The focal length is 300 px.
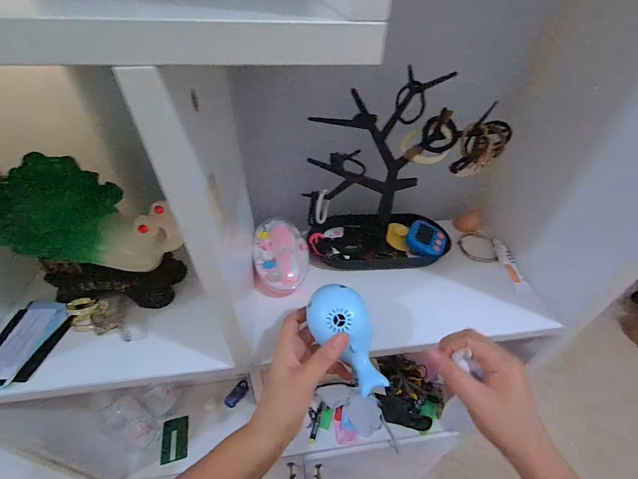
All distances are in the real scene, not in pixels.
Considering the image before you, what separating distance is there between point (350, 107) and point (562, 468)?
0.402 metres

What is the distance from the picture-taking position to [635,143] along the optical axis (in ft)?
1.065

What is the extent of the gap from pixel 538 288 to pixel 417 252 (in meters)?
0.181

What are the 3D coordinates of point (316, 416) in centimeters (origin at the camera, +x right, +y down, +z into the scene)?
(-0.5, 40.7, 67.6)

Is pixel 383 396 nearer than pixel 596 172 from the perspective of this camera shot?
No

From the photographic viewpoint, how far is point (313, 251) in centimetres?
47.1

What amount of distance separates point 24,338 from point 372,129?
487 mm

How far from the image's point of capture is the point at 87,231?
1.203ft

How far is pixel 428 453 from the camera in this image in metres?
1.212

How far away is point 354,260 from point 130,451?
59.4 centimetres

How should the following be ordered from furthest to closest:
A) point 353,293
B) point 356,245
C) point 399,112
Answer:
point 356,245 > point 399,112 > point 353,293

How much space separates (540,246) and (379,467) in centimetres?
122.0

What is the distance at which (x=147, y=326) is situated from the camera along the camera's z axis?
38.5 centimetres

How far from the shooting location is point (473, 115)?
37.1cm

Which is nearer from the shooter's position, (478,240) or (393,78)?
(393,78)

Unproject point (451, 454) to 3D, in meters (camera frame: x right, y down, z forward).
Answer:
(0.538, 0.871, 1.187)

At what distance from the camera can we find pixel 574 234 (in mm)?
394

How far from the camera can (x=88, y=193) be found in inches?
14.17

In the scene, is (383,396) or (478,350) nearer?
(478,350)

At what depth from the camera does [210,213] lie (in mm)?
237

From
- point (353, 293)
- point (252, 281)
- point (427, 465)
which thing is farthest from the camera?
point (427, 465)

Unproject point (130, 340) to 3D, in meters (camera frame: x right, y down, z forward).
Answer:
(-0.231, 0.124, 0.367)

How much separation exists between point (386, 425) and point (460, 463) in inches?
31.28
